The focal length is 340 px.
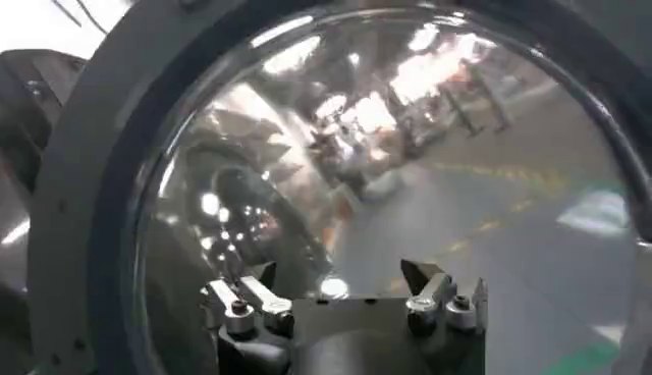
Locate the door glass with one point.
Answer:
(408, 183)

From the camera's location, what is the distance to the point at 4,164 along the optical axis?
349 millimetres

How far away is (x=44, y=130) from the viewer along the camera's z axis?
0.441 metres

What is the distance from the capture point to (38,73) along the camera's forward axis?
463 mm

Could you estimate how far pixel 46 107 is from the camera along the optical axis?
0.454 m

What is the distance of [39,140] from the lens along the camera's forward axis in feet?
1.424
